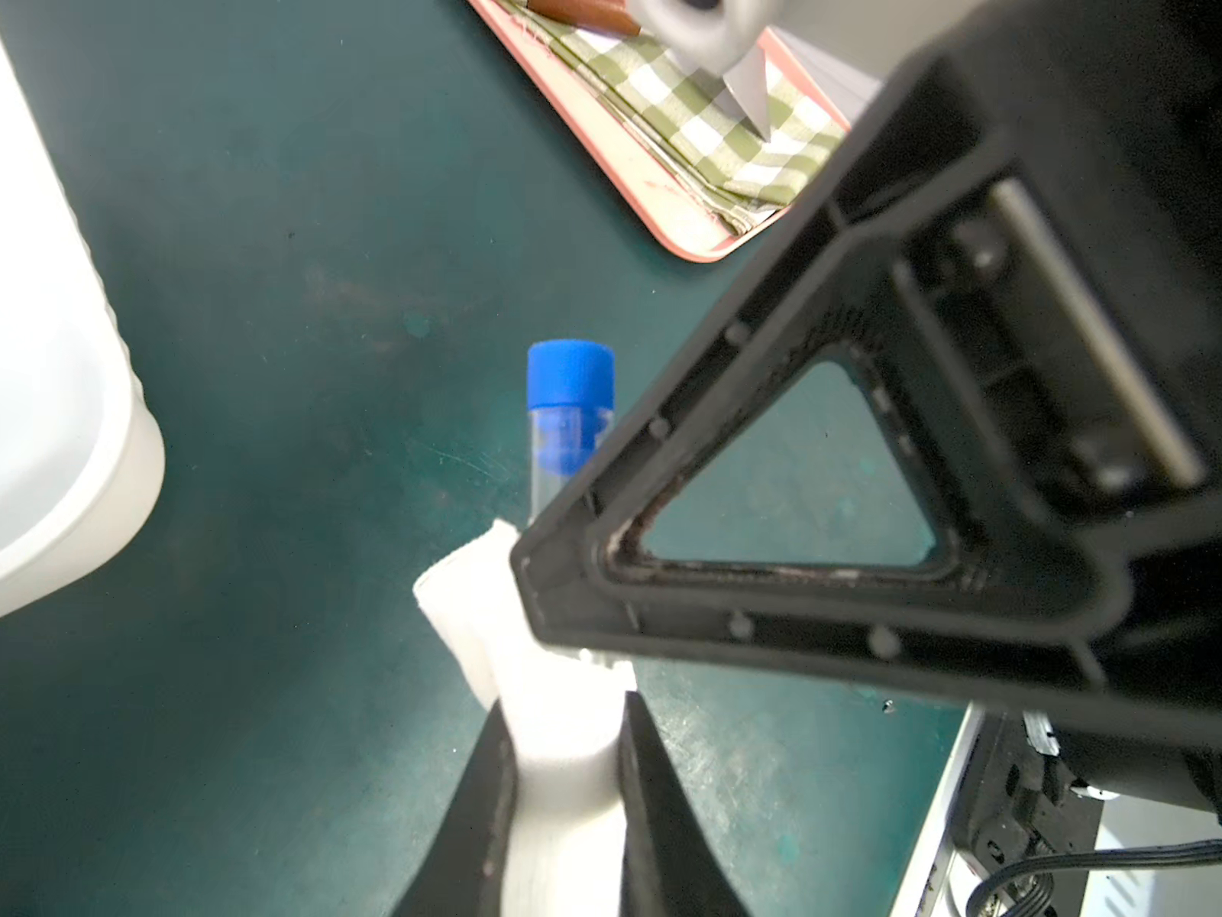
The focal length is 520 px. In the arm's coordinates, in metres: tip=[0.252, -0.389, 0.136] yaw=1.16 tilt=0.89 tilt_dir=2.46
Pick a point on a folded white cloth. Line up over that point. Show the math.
Folded white cloth: at (552, 738)
Going straight down, the gripper lands at: (563, 733)
Error right in the picture ≈ -0.006 m
Error up in the picture ≈ 0.001 m
Picture right, in the arm's axes = (cos(yaw), sin(yaw)) = (cos(1.16), sin(1.16)) = (0.399, 0.917)
Picture up, in the arm's axes = (-sin(yaw), cos(yaw)) = (-0.917, 0.399)
Move = error right × picture right + error up × picture up = -0.006 × (0.399, 0.917) + 0.001 × (-0.917, 0.399) = (-0.003, -0.005) m
Goal = tip + move = (0.252, -0.389) + (-0.003, -0.005) = (0.249, -0.394) m
Length of the move = √((-0.003)² + (-0.005)²) = 0.006 m
Already lined up (within 0.02 m)? 0.006 < 0.02, so yes
